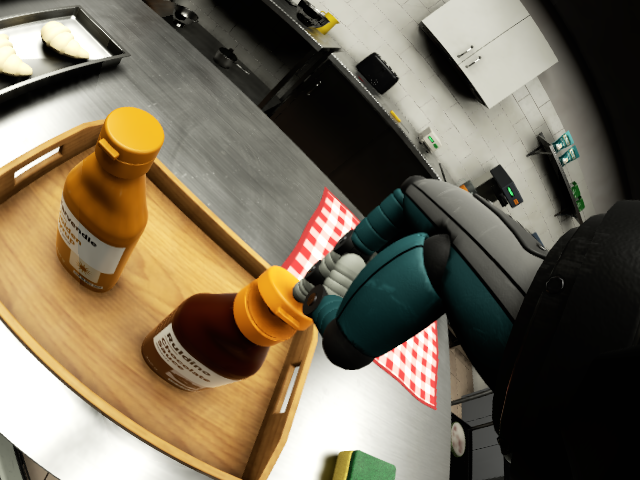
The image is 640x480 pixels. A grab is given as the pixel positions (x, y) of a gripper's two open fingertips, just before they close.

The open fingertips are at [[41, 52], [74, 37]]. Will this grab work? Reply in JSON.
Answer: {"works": true}

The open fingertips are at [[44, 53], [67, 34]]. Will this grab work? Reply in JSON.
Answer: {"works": true}

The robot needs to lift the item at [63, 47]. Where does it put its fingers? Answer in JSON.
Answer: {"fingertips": [[43, 54], [78, 39]]}

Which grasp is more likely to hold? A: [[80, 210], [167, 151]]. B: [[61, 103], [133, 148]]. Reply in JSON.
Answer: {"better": "A", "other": "finger_hits_object"}

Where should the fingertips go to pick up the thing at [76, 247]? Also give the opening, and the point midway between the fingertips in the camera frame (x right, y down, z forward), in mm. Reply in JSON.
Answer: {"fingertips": [[88, 131], [165, 181]], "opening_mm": 63, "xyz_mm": [-121, -52, 161]}

